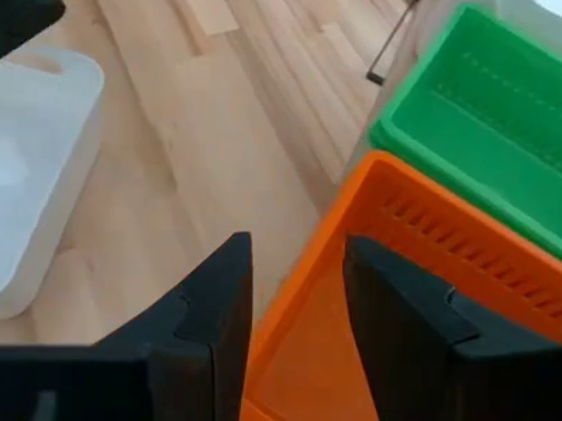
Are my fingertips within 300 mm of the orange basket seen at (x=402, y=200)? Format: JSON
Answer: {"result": true}
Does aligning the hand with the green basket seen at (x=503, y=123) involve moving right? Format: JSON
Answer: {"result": true}
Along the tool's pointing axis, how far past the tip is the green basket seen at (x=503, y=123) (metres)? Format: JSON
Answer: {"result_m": 0.173}
